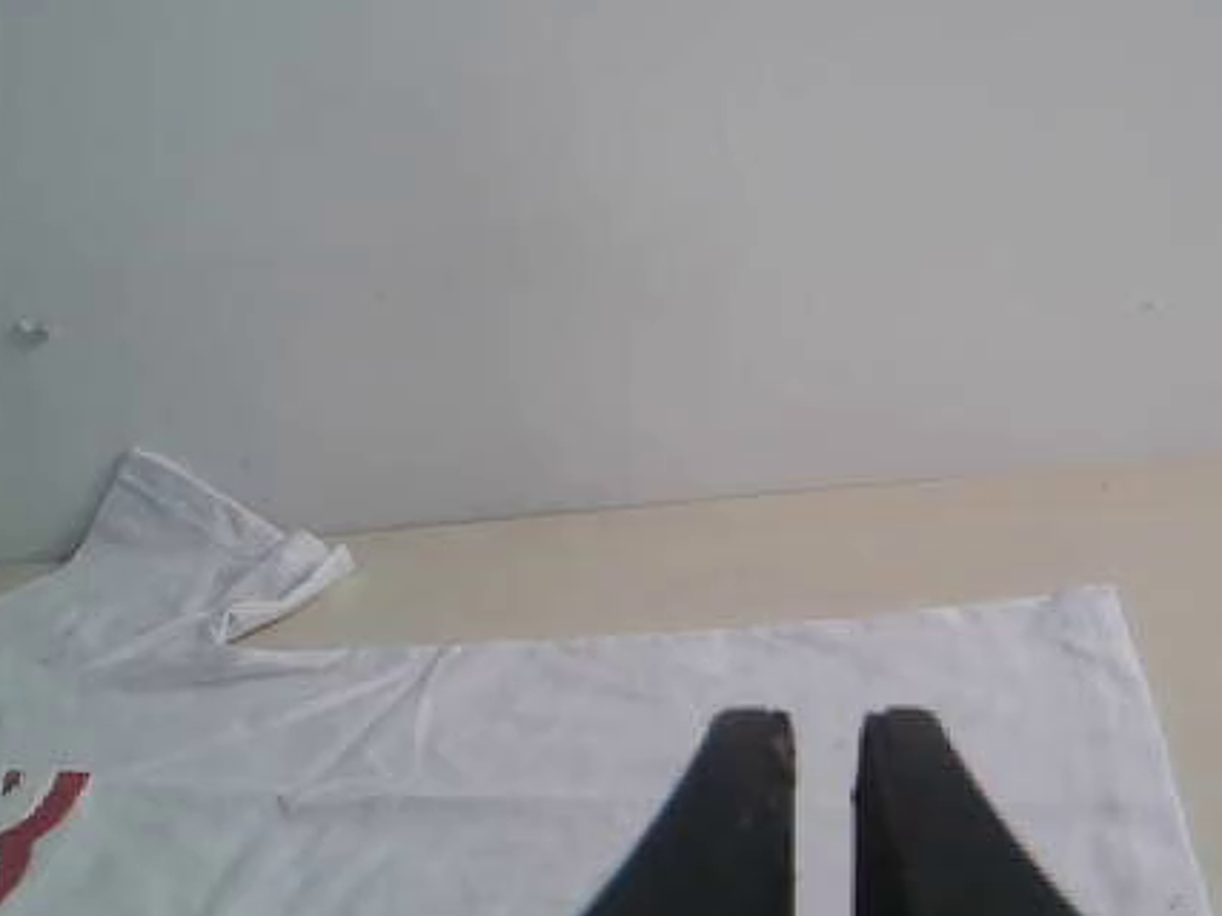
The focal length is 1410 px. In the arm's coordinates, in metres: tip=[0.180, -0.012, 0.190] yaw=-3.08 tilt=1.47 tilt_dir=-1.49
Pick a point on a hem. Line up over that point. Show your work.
Hem: pixel (1149, 777)
Where the gripper would land: below the picture
Gap right in the picture ~ 0.076 m
Gap up in the picture ~ 0.271 m
Picture right, in the arm's axes = (cos(yaw), sin(yaw)) = (cos(-3.08), sin(-3.08)) = (-0.998, -0.062)
Picture up, in the arm's axes = (-sin(yaw), cos(yaw)) = (0.062, -0.998)
Move = gap right * picture right + gap up * picture up = 0.076 * (-0.998, -0.062) + 0.271 * (0.062, -0.998) = (-0.059, -0.275) m
Goal = tip + move = (0.180, -0.012) + (-0.059, -0.275) = (0.121, -0.287) m
Length of the move = sqrt((-0.059)**2 + (-0.275)**2) = 0.281 m
Lined up before moving (within 0.02 m)? 0.281 >= 0.02, so no
